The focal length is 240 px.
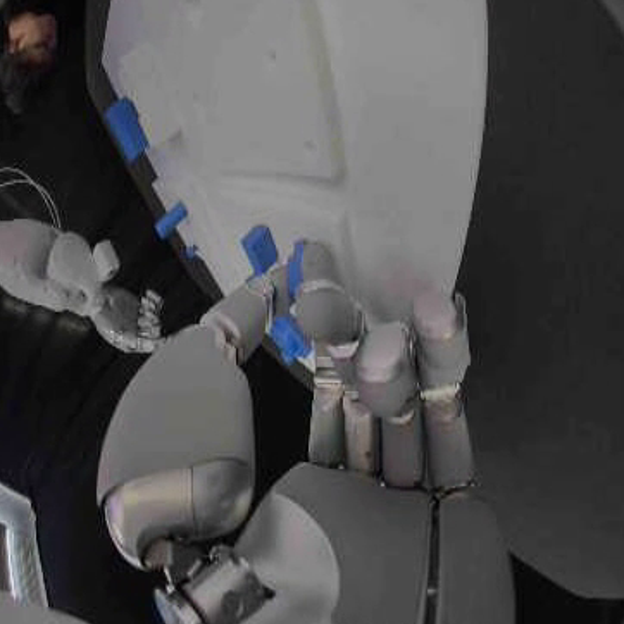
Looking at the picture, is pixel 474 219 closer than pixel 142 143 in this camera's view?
Yes

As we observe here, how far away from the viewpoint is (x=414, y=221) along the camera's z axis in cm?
8.6

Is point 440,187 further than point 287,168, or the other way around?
point 287,168

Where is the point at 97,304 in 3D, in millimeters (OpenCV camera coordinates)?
(-410, -20, 339)

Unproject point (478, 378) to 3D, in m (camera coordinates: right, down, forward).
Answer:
(0.095, 0.029, 0.113)

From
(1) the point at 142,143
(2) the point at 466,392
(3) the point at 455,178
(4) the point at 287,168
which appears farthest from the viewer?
(1) the point at 142,143

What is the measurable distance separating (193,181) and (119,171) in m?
0.76

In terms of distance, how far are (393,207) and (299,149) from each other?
0.141ft

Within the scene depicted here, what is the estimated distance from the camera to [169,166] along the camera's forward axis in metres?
0.22

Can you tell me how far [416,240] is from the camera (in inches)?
3.58

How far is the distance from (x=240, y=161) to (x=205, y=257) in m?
0.20

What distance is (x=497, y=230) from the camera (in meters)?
0.07

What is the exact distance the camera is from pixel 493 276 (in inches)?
3.08

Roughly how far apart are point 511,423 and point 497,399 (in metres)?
0.02

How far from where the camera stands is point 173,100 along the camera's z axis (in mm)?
130

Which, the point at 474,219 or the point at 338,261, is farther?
the point at 338,261

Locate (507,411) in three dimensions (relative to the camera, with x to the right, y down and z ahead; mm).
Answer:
(116, 44, 105)

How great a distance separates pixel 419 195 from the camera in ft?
0.26

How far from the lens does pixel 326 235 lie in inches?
4.44

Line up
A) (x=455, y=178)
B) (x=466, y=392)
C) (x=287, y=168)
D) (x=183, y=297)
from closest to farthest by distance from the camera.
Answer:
(x=455, y=178)
(x=287, y=168)
(x=466, y=392)
(x=183, y=297)

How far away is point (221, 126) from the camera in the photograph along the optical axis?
112 millimetres

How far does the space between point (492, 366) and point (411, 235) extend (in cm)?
7.2

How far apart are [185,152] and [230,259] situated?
102 mm
